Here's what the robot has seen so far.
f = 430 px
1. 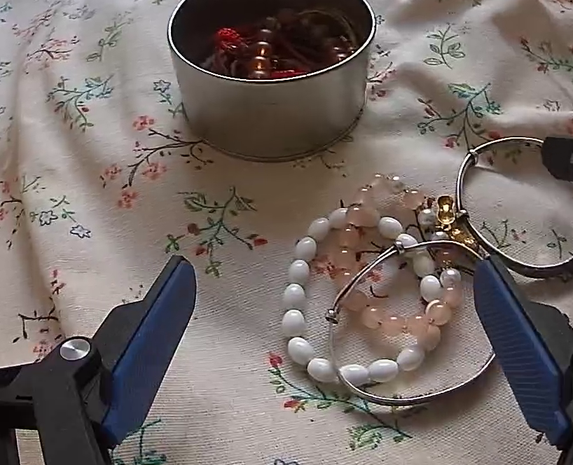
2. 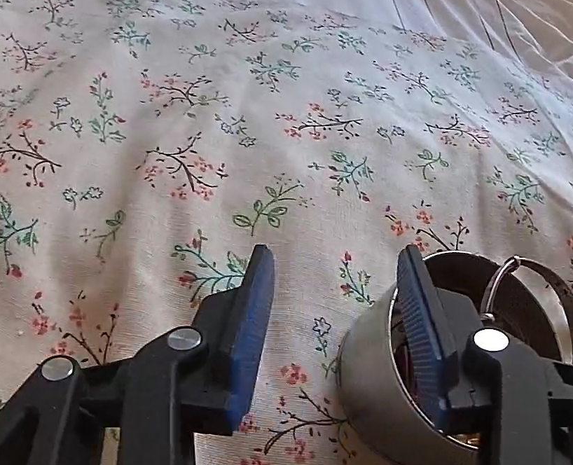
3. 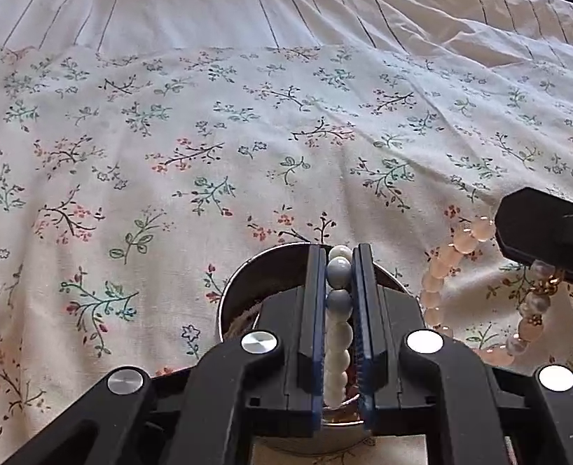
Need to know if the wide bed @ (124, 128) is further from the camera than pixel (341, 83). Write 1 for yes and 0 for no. 0
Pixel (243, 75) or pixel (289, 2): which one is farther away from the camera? Pixel (289, 2)
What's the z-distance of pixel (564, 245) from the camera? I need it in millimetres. 101 millimetres
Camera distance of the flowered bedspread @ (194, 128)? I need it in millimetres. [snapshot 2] 261 millimetres
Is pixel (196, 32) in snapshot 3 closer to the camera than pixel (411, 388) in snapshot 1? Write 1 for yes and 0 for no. 0
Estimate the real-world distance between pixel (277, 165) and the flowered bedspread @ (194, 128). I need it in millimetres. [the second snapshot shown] 58 millimetres
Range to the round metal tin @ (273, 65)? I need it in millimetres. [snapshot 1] 206 millimetres
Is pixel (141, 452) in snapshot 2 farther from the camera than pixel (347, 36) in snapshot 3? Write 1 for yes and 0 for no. 0
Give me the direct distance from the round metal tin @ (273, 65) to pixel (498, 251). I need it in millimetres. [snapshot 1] 140 millimetres
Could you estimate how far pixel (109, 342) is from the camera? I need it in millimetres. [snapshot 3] 204 millimetres
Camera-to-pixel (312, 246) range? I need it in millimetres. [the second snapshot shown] 224 millimetres
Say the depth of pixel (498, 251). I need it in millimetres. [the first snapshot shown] 147 millimetres
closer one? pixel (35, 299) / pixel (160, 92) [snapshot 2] Pixel (35, 299)
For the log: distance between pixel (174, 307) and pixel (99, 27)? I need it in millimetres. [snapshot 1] 241 millimetres
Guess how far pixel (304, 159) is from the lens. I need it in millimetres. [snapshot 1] 196 millimetres
